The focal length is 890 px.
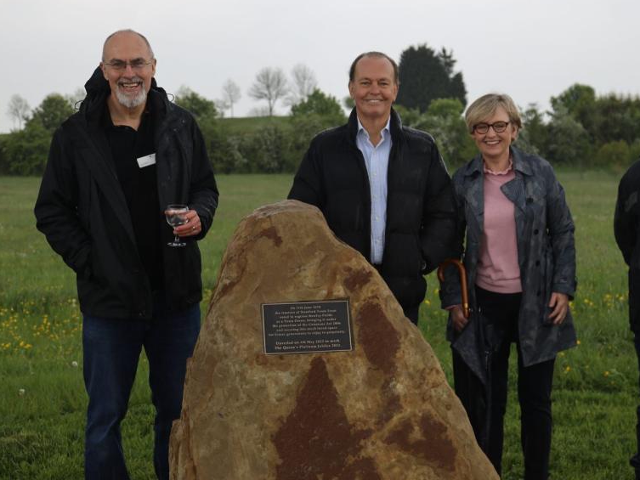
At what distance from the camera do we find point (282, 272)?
16.5ft

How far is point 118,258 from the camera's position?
5341 mm

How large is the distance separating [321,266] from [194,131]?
1290 millimetres

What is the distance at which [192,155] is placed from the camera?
5.57 meters

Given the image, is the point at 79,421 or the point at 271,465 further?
the point at 79,421

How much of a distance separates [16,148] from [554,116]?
138 ft

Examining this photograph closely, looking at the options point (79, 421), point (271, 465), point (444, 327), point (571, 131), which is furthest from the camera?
point (571, 131)

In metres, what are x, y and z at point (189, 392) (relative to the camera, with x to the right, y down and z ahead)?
(-0.72, 0.84, 4.96)

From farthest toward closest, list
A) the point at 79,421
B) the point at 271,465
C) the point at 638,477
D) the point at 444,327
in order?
the point at 444,327 → the point at 79,421 → the point at 638,477 → the point at 271,465

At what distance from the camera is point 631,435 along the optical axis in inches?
301

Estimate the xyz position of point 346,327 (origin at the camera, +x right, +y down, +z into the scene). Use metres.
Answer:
(0.15, 0.49, 4.95)

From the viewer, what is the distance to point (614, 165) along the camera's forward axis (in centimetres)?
5890

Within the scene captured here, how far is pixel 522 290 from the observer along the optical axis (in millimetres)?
5771

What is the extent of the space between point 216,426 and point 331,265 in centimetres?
108

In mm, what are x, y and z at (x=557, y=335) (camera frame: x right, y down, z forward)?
(1572, 628, 5796)

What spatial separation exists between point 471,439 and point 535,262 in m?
1.37

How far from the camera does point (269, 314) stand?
497 centimetres

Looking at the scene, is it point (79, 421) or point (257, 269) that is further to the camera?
point (79, 421)

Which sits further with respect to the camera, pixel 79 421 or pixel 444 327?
pixel 444 327

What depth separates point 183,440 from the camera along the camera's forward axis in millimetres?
4955

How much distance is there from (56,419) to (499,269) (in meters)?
4.68

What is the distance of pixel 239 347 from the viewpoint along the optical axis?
4.92 metres

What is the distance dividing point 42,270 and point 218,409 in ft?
43.4
